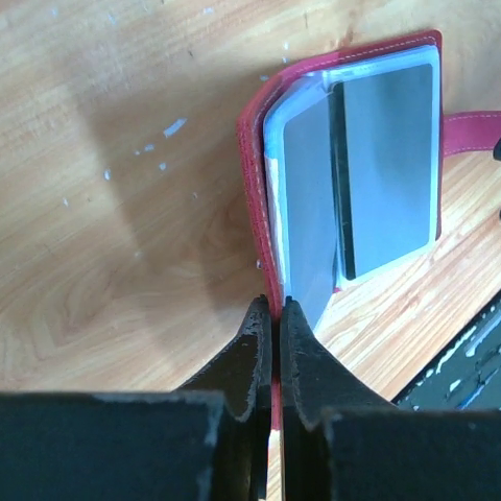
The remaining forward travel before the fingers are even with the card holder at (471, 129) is 11.7 centimeters.
